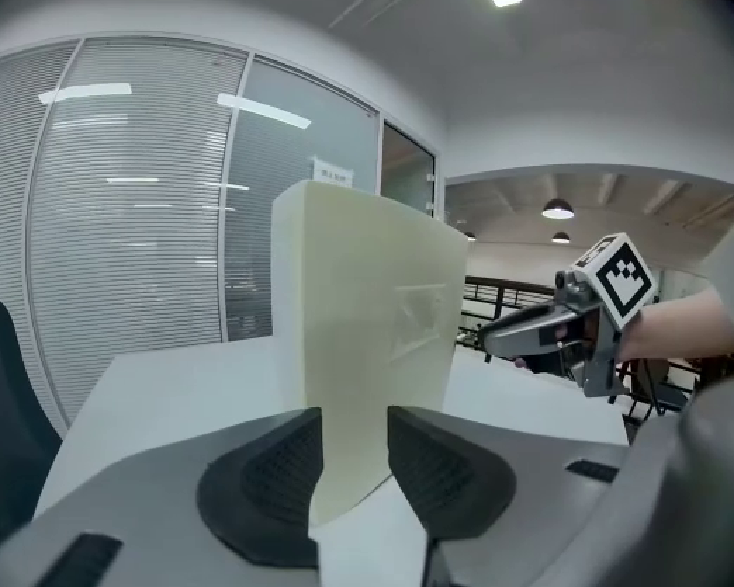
[request] Out of the point at 468,377 and the point at 346,205, which one is the farther away?
[reply] the point at 468,377
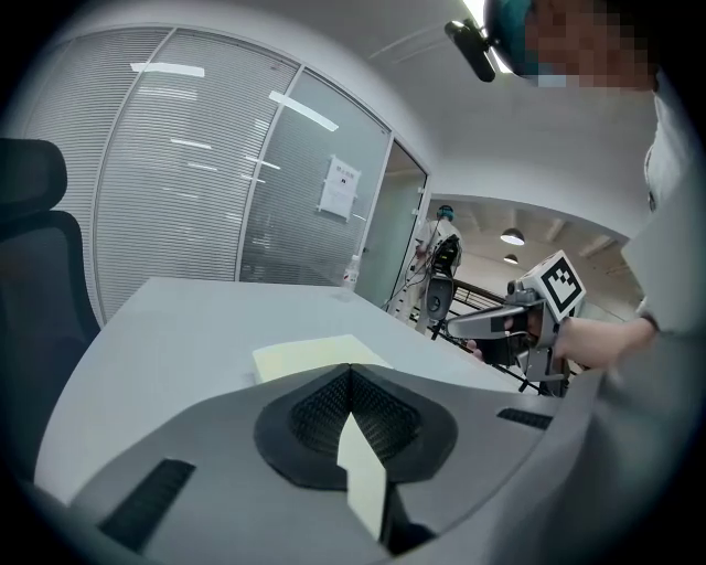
[request] Out of the point at 325,236 and the point at 471,161, which one is the farther away?
[reply] the point at 471,161
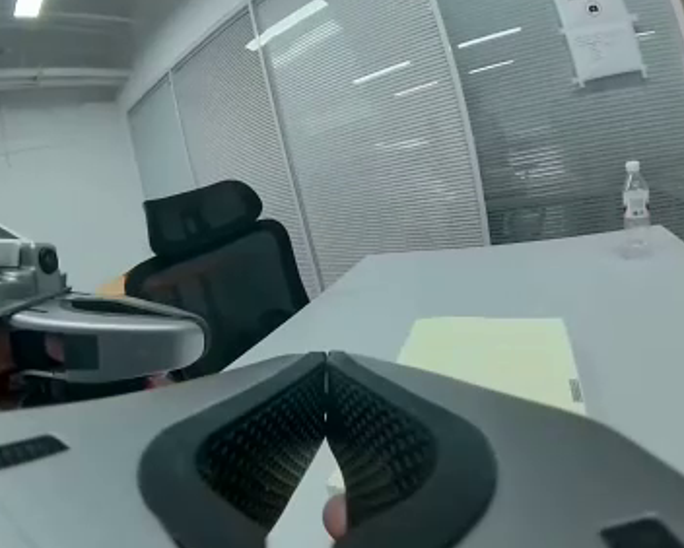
[request] Out of the point at 156,263 and the point at 294,383, which one is the farther away?
[reply] the point at 156,263
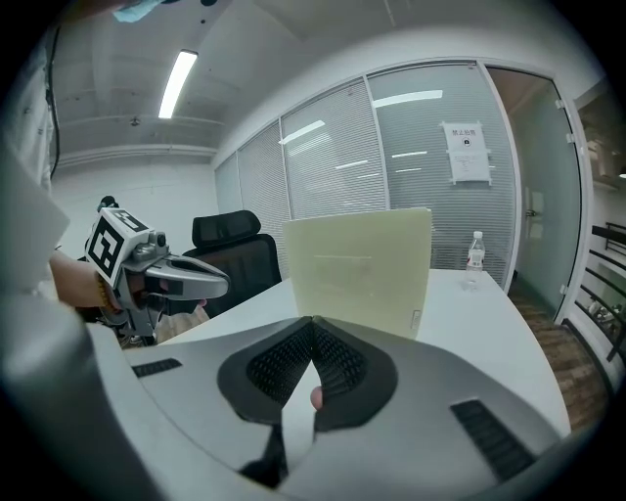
[request] Out of the point at 204,295 and the point at 337,250, which one is the farther away?
[reply] the point at 337,250
